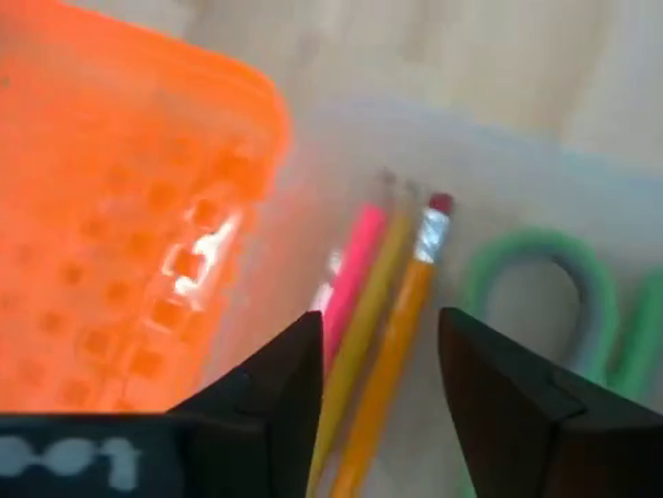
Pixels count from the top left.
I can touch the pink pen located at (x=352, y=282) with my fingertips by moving 1 cm to the left, 0 cm up and 2 cm forward.
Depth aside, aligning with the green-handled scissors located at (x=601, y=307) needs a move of 6 cm to the right and 0 cm up.
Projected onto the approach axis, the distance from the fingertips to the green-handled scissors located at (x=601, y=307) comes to 1 cm.
